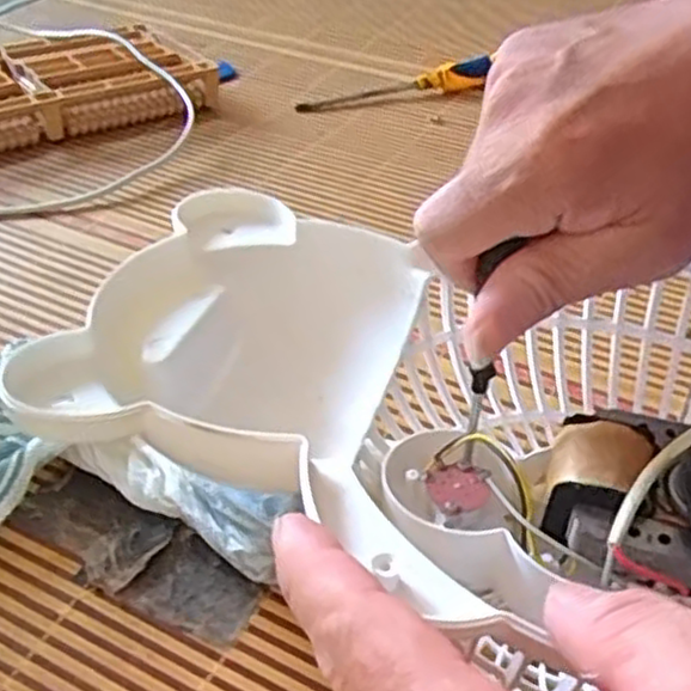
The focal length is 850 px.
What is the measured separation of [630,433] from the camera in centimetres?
30.9

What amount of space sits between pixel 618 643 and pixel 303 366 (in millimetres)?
207

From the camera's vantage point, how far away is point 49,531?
329 millimetres

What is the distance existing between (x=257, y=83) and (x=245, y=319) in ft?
1.33

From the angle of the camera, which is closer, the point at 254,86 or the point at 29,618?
the point at 29,618

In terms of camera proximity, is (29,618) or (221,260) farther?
(221,260)

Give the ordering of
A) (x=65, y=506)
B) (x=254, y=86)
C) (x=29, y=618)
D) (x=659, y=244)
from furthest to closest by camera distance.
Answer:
(x=254, y=86) > (x=65, y=506) > (x=29, y=618) > (x=659, y=244)

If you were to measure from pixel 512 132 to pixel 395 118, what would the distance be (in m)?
0.40

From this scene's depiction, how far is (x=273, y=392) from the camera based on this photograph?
0.35 meters

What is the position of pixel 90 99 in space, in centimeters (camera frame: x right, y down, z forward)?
(-18.2, -17.4, 60.5)

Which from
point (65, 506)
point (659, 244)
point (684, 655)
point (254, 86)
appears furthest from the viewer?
point (254, 86)

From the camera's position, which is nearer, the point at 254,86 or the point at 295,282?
the point at 295,282

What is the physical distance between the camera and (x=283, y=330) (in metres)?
0.36

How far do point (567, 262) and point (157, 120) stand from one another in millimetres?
436

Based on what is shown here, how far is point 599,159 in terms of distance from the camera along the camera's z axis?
260 millimetres

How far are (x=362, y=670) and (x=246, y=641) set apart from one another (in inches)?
5.71

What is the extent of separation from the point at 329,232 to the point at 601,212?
13.4cm

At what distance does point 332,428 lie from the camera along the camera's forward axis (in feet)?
1.12

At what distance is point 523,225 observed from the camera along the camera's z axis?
0.910 ft

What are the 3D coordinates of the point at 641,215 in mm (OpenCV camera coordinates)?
(91, -40, 267)

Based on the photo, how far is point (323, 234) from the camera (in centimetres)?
37.1

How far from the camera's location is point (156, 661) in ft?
0.95

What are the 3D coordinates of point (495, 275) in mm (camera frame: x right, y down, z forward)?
(50, -23, 289)
